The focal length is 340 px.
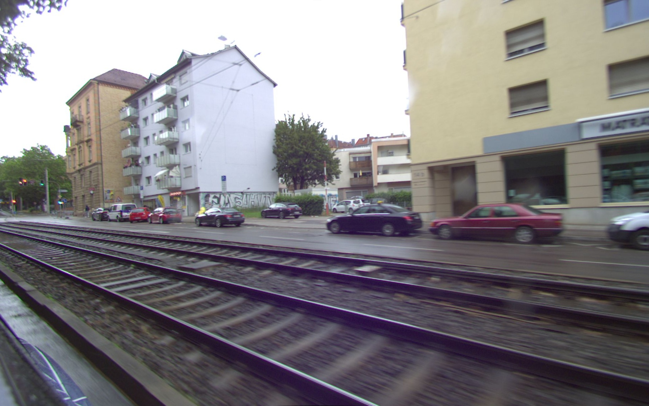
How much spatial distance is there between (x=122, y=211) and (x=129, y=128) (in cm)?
1605

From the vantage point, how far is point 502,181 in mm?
16944

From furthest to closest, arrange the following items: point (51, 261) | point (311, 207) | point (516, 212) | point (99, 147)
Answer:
point (99, 147) → point (311, 207) → point (516, 212) → point (51, 261)

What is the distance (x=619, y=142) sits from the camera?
14.1 m

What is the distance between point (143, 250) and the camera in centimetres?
1007

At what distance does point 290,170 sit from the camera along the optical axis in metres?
45.7

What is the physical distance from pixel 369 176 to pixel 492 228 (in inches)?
2005

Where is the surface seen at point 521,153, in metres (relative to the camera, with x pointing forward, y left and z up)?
(16.17, -9.70, 2.27)

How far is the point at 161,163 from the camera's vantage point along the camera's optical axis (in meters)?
40.7

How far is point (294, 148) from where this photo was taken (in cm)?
4287

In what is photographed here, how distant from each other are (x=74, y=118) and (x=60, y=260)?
64.0 m

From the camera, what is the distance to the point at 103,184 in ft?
166

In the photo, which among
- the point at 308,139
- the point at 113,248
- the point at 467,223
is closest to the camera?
the point at 113,248

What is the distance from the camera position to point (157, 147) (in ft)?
146

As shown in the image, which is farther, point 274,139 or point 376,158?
point 376,158

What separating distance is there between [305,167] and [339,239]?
34170mm

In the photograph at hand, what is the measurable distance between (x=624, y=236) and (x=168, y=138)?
134ft

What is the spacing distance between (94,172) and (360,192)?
4149cm

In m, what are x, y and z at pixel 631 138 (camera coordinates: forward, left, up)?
(13.84, -12.82, 2.54)

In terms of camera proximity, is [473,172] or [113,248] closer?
[113,248]

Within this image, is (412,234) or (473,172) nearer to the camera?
(412,234)

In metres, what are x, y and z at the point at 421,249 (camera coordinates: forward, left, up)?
(9.77, -2.94, -1.34)

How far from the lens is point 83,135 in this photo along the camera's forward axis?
54141 millimetres
